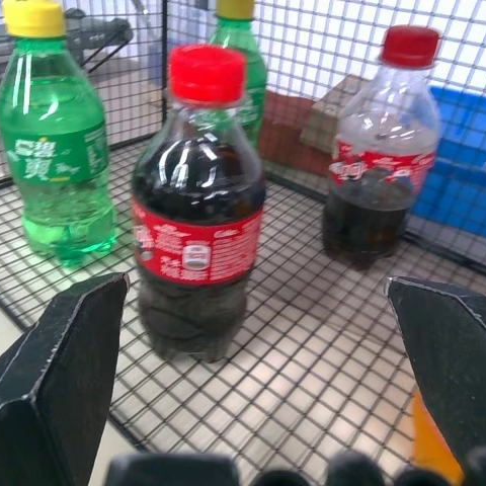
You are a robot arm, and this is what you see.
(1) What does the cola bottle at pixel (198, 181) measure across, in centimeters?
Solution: 6.2 cm.
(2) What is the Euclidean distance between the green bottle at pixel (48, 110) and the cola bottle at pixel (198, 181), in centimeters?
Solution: 12.3 cm.
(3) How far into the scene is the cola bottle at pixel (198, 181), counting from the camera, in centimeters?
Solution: 17.8 cm.
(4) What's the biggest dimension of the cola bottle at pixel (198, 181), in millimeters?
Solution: 163 mm.
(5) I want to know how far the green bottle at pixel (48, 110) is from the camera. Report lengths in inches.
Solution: 9.4 in.
